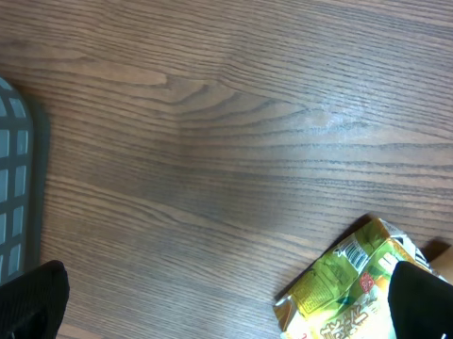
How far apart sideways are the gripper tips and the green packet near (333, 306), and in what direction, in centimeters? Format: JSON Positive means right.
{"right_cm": 9.4}
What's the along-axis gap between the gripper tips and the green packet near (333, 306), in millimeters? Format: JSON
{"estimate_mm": 109}
